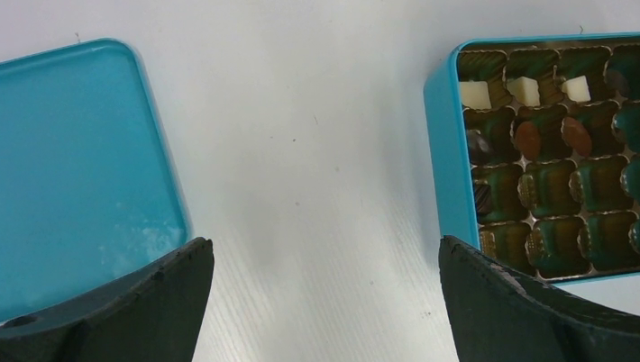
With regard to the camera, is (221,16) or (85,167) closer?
(85,167)

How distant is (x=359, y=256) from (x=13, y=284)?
261mm

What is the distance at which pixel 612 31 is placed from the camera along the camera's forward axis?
1.165ft

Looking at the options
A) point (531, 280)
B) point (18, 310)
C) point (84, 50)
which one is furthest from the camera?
point (84, 50)

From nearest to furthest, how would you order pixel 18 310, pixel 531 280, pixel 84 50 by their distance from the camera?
pixel 531 280, pixel 18 310, pixel 84 50

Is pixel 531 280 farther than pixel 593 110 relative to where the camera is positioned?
No

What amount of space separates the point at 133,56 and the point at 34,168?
0.115m

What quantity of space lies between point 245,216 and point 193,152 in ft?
0.216

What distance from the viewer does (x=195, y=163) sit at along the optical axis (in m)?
0.311

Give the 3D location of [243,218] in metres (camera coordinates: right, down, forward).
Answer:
(-0.060, 0.030, 0.309)

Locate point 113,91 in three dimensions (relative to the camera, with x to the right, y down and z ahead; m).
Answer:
(-0.164, -0.071, 0.313)

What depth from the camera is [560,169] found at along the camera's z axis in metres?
0.301

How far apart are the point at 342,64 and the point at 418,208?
0.136 meters

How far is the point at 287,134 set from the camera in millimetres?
320

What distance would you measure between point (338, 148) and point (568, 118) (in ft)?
0.600

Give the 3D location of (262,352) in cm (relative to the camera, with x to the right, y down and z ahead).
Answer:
(-4.4, 13.3, 29.7)

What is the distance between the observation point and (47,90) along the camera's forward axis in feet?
1.016

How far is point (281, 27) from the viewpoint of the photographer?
331 millimetres

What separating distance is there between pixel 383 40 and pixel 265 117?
12.1cm

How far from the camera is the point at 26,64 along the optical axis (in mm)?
312

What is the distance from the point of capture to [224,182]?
12.25 inches

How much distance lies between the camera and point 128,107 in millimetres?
312

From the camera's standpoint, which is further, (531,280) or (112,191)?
(112,191)
